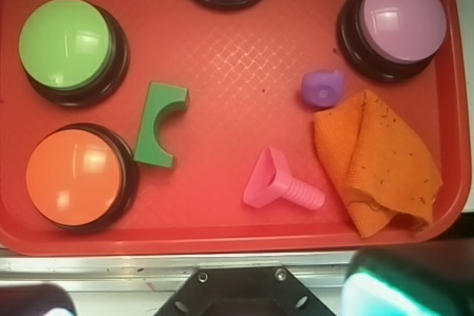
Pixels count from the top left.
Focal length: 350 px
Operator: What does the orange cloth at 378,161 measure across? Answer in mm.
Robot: The orange cloth at 378,161: about 80 millimeters.
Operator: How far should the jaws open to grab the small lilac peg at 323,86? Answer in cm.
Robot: Just about 3.2 centimeters.
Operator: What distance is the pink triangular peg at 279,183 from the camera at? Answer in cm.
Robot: About 24.3 centimeters.
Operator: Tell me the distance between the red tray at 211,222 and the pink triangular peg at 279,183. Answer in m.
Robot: About 0.071 meters, straight-line.
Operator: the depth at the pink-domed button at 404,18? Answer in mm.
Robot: About 256 millimeters.
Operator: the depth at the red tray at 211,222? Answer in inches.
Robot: It's 11.2 inches away.
